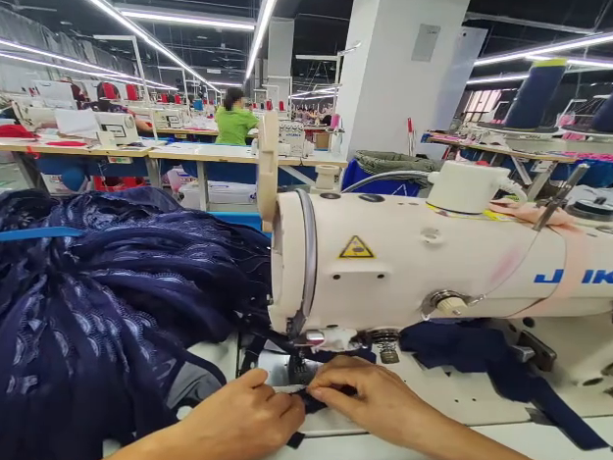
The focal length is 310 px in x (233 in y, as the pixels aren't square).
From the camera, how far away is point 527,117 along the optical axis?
0.503 m

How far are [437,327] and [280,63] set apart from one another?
9454 mm

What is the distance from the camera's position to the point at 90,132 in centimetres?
176.5

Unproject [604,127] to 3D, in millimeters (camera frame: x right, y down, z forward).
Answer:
(442, -198, 518)

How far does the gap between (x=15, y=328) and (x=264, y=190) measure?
0.220 m

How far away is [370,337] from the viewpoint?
239 mm

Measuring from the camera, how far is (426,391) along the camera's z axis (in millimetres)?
304

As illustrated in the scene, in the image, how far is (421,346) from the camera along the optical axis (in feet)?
1.136

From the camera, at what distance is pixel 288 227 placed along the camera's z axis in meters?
0.178

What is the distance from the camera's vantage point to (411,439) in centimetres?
19.5

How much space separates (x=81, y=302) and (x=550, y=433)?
1.491 ft

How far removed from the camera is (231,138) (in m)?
2.836

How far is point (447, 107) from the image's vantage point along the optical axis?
2788mm

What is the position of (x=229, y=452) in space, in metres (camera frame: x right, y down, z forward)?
(-0.053, 0.202, 0.185)

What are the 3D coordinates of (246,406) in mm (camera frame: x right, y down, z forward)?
(-44, 171, 204)

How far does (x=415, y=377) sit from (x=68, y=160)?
2.260m
